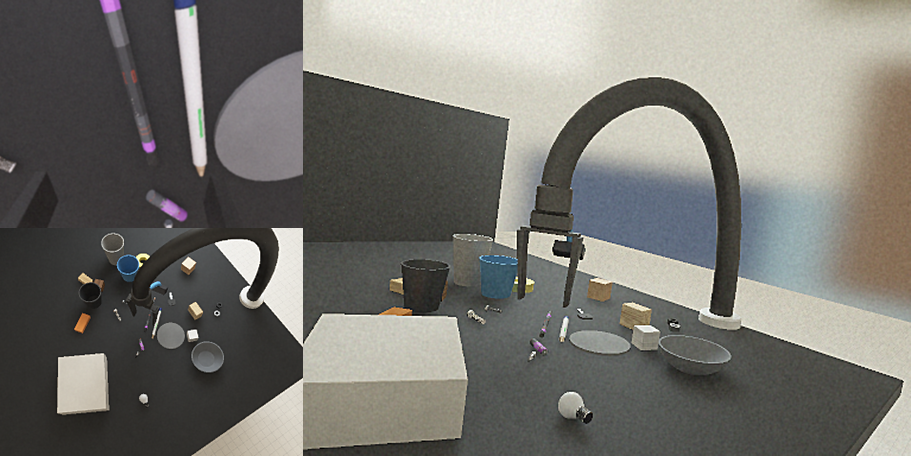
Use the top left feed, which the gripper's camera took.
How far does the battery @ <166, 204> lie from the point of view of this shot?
17.7 centimetres.

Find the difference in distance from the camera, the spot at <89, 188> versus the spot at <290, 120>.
3.6 centimetres.

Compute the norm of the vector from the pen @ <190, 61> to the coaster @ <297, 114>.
8.2 centimetres.

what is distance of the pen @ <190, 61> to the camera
11.4 centimetres.

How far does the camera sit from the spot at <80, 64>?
12.4 centimetres.

